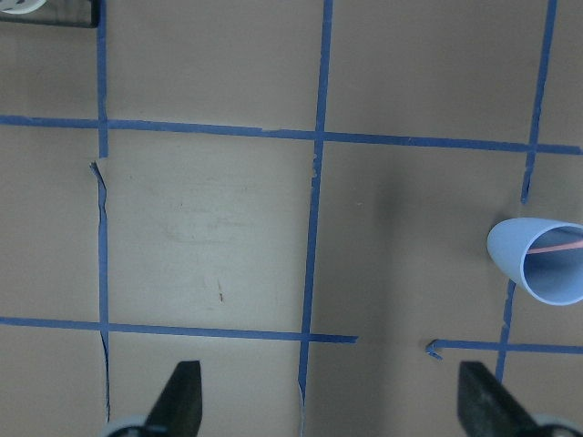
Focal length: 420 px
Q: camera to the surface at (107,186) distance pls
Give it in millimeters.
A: Looks like 475 millimeters.
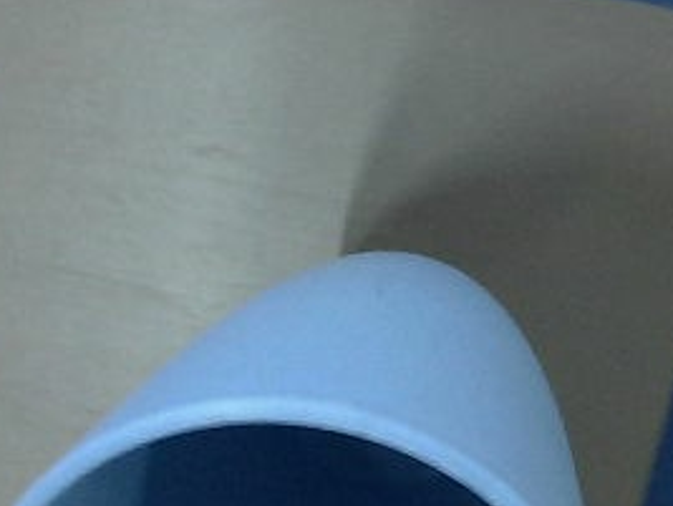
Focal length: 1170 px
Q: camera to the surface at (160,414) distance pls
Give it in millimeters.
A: Looks like 139 millimeters.
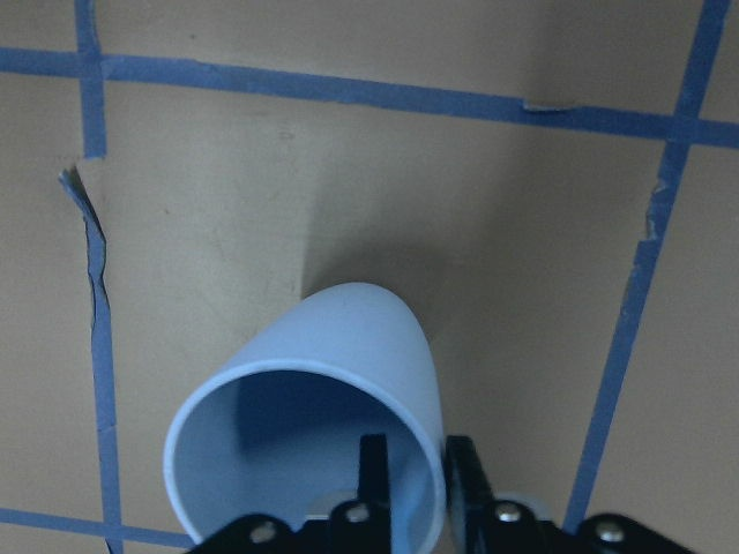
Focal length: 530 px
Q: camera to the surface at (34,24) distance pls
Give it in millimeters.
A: Looks like 212 millimeters.
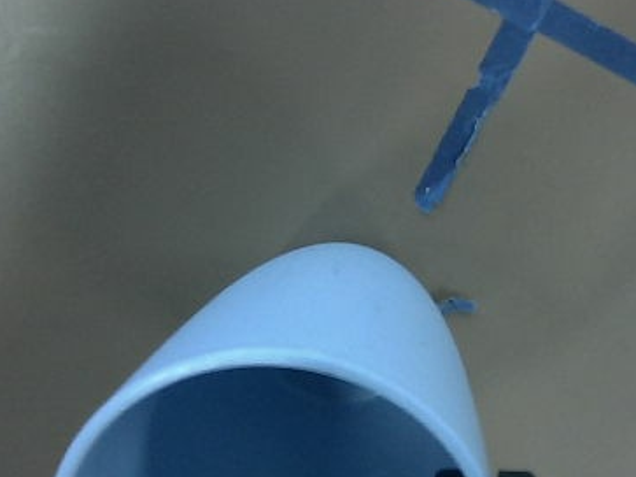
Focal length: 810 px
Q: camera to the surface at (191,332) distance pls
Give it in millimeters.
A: Looks like 160 millimeters.
